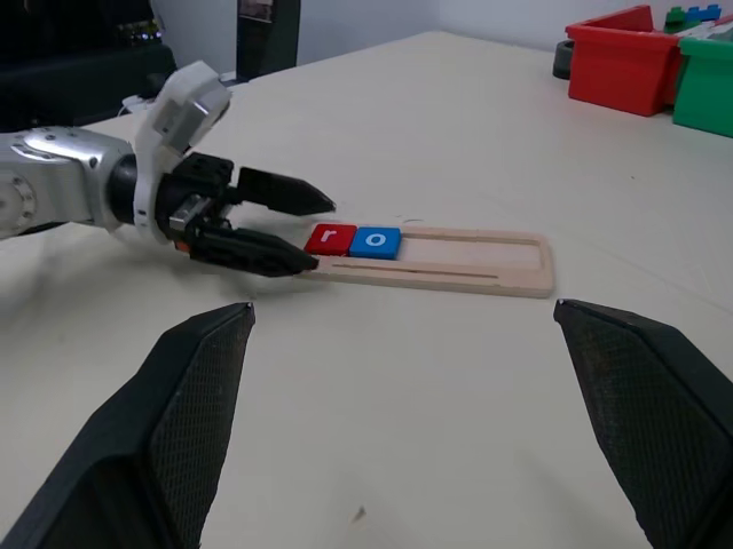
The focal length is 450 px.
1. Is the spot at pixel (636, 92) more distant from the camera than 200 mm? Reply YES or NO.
YES
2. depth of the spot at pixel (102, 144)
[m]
0.283 m
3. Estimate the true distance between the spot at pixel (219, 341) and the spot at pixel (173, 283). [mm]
244 mm
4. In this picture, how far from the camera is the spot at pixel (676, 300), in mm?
257 mm
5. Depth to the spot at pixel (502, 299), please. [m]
0.268 m
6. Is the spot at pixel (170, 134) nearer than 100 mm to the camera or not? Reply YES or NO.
NO
